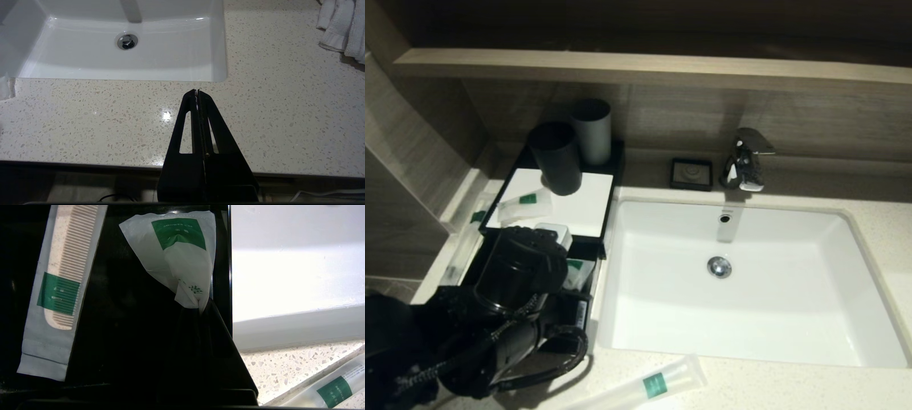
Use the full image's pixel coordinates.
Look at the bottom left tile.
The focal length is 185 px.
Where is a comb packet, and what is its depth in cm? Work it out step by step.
Pixel: (59, 287)
Endpoints: (33, 282), (84, 294)
Size in pixels = sqrt((84 - 33)^2 + (294 - 282)^2) = 52 px
Actual size: about 4.0 cm
Depth = focal length * actual size / size in pixels = 185 * 4.0 / 52 = 14.2 cm
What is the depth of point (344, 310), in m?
0.311
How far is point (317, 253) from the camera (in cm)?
32.2
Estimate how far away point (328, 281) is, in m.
0.321
